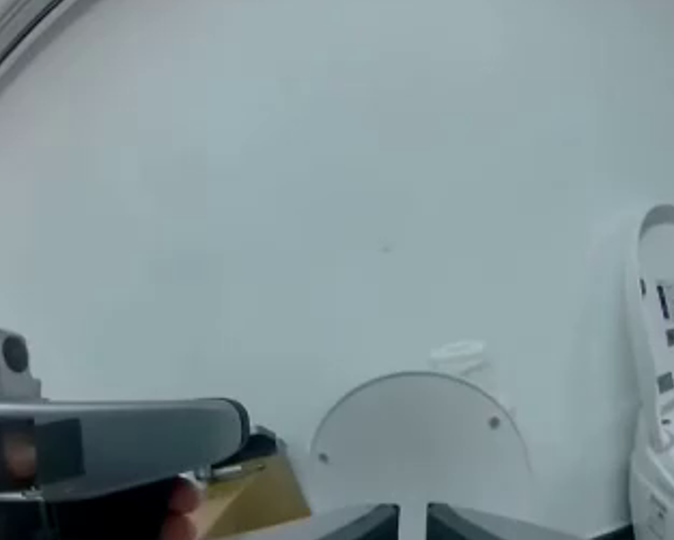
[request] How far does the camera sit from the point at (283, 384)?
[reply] Its depth is about 78.4 centimeters.
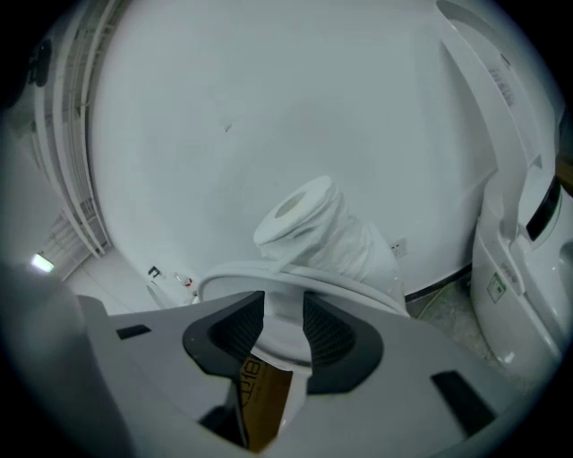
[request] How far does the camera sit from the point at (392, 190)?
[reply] Its depth is about 29.1 centimeters.
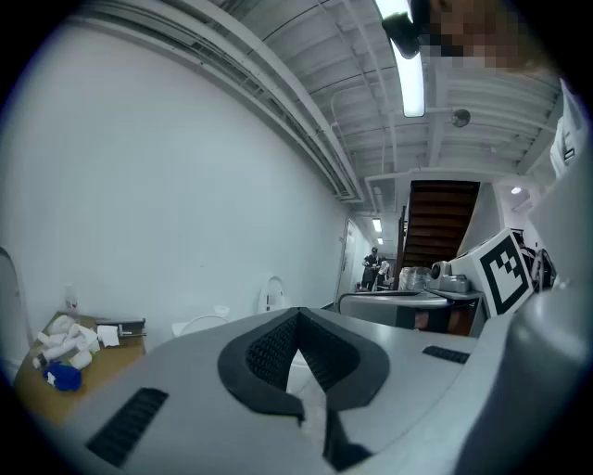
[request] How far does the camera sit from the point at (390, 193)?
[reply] Its depth is about 251.0 centimeters.
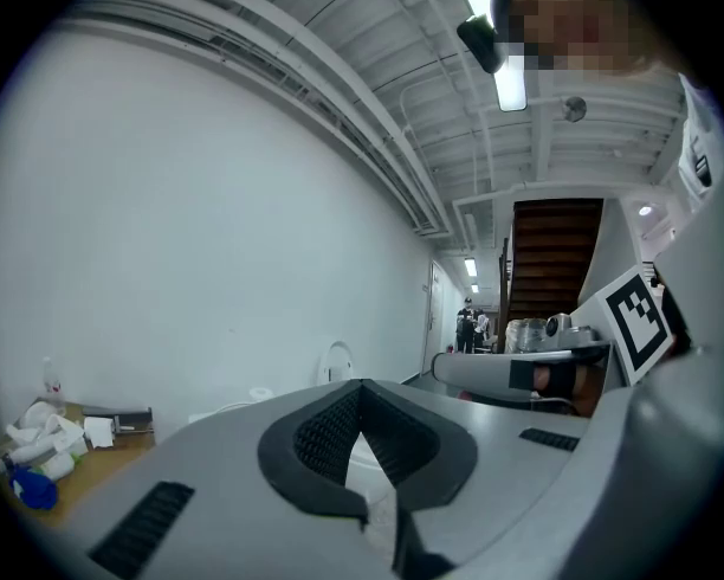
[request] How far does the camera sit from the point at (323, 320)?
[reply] Its depth is about 118.8 centimeters.
